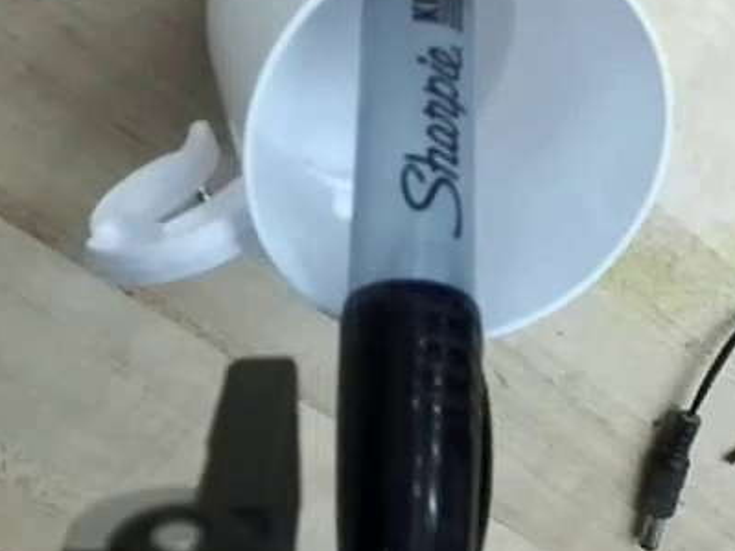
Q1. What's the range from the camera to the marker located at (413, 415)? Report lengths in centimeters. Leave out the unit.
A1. 20.2

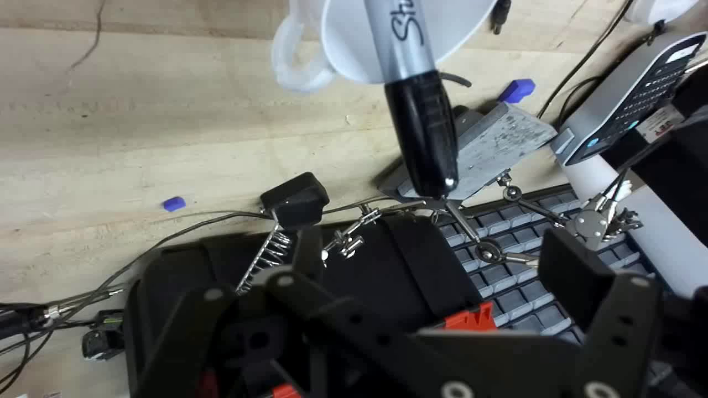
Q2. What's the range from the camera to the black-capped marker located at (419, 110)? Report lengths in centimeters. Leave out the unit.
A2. 15.7

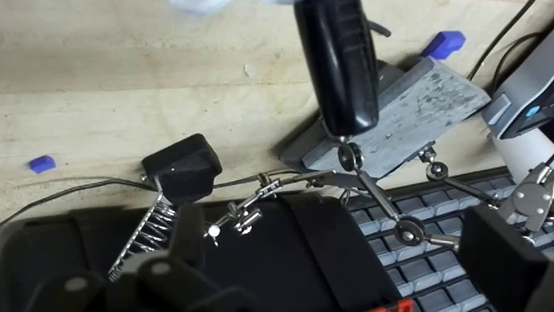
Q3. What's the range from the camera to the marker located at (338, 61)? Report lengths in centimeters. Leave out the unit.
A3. 16.5

